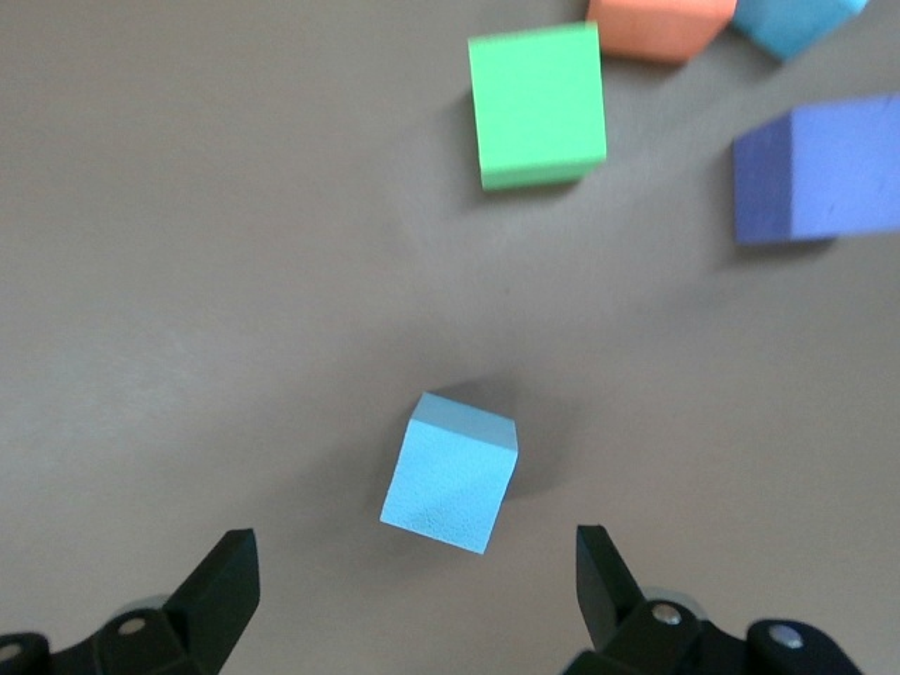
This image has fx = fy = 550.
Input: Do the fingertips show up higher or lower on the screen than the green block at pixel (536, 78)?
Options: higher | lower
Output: lower
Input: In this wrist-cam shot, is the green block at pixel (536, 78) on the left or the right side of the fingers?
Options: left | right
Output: right
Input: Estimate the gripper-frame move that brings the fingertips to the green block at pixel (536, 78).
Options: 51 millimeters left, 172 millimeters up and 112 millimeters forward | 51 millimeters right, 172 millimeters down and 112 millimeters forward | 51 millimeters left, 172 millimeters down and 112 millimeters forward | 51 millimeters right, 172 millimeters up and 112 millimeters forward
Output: 51 millimeters right, 172 millimeters up and 112 millimeters forward
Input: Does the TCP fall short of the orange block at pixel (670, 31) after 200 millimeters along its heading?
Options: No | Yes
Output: No
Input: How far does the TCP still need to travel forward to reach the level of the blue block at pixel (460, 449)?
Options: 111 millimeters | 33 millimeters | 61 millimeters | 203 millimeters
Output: 111 millimeters
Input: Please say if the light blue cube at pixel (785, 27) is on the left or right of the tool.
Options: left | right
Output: right
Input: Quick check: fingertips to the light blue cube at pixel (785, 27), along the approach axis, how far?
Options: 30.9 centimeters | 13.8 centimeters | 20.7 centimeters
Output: 13.8 centimeters
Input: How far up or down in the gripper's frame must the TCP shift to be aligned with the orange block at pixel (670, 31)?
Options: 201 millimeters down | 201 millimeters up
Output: 201 millimeters up
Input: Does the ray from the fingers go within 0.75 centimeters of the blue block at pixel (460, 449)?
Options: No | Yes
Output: No
